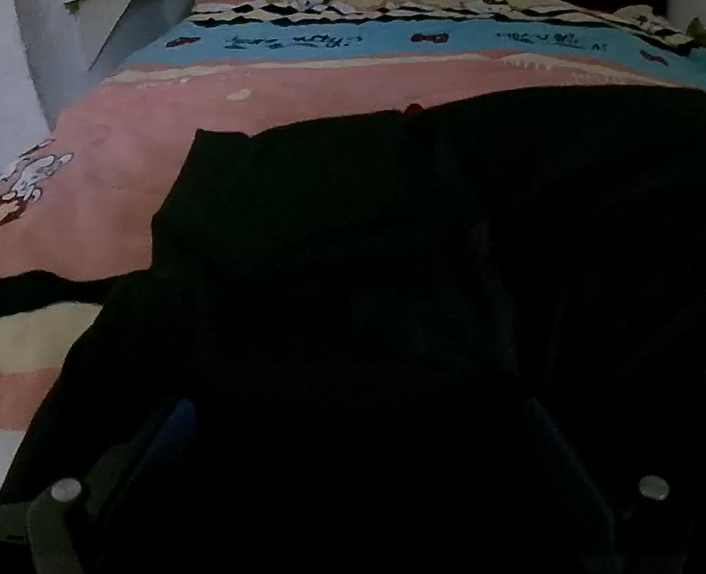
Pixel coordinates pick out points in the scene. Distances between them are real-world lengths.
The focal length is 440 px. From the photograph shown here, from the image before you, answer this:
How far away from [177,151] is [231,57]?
1.247 ft

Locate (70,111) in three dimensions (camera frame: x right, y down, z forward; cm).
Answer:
(-44.7, -27.2, 55.3)

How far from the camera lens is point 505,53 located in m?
0.653

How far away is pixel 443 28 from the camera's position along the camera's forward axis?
76.2 centimetres

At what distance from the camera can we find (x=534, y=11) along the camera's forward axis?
2.882 ft

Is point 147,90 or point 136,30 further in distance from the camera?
point 136,30

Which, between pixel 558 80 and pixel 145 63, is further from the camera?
pixel 145 63

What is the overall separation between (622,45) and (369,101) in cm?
74.2

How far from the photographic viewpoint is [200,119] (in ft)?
1.479

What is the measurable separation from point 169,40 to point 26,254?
0.736m

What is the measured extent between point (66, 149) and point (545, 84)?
2.106ft

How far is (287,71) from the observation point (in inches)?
22.67

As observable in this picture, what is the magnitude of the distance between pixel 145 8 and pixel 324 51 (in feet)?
2.215

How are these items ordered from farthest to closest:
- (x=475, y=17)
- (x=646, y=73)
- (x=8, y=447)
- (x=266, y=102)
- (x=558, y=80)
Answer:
(x=475, y=17) > (x=646, y=73) > (x=558, y=80) > (x=266, y=102) > (x=8, y=447)

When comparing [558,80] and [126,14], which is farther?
[126,14]

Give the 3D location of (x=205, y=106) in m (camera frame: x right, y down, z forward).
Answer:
(-0.177, -0.214, 0.477)

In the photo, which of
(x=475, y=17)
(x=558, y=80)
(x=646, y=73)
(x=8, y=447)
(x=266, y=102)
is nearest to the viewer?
(x=8, y=447)

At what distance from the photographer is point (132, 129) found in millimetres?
445

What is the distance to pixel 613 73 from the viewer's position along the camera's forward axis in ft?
2.073

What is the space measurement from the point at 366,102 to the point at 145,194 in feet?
0.892

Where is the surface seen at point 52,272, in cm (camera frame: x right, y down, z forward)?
(-21.1, -0.9, 25.7)

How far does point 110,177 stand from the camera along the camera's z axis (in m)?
0.358

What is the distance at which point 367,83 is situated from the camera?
532mm
